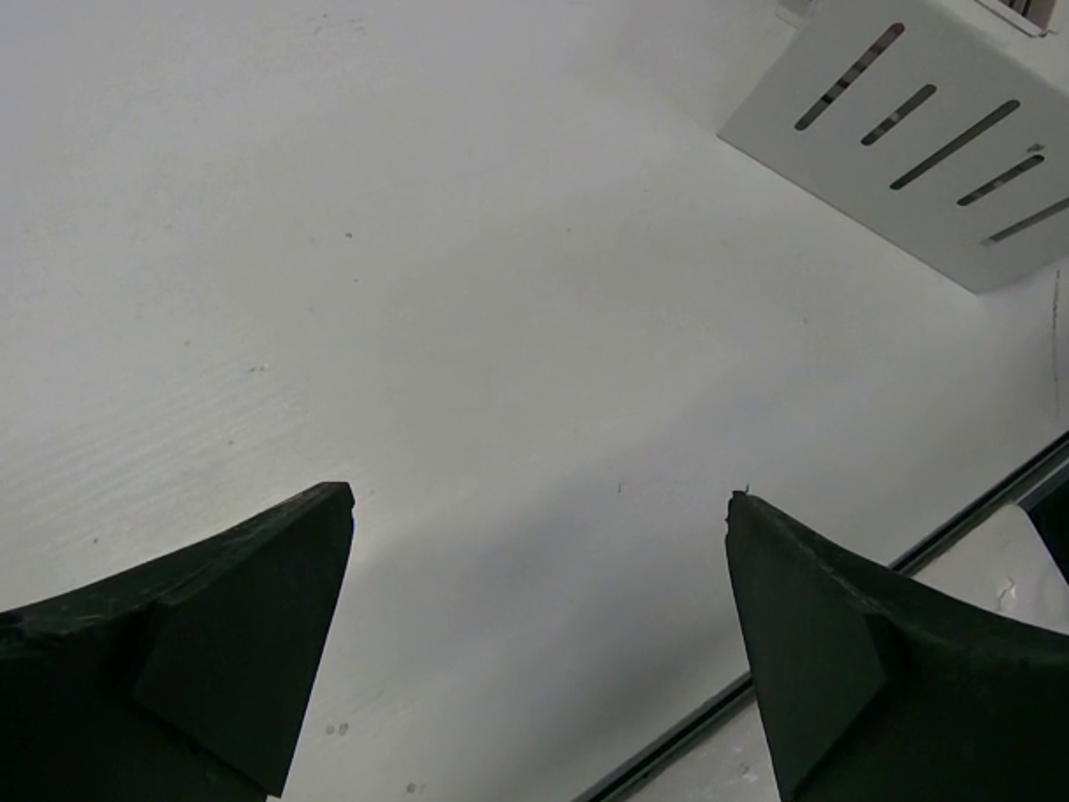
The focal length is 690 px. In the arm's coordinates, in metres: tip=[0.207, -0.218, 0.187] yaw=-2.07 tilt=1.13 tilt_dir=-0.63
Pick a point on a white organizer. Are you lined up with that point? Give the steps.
White organizer: pixel (946, 120)
Going straight down, the gripper lands at: (449, 546)
Offset right in the image ≈ 0.208 m
Offset up in the image ≈ 0.194 m
Image right, in the arm's axes = (cos(yaw), sin(yaw)) = (cos(-2.07), sin(-2.07)) = (-0.479, -0.878)
Image up, in the arm's axes = (-sin(yaw), cos(yaw)) = (0.878, -0.479)
Move = offset right × image right + offset up × image up = 0.208 × (-0.479, -0.878) + 0.194 × (0.878, -0.479) = (0.071, -0.276) m
Target = tip + move = (0.207, -0.218) + (0.071, -0.276) = (0.278, -0.494) m
Length of the move = √(0.071² + (-0.276)²) = 0.285 m
Lined up (within 0.02 m)? 0.285 ≥ 0.02, so no
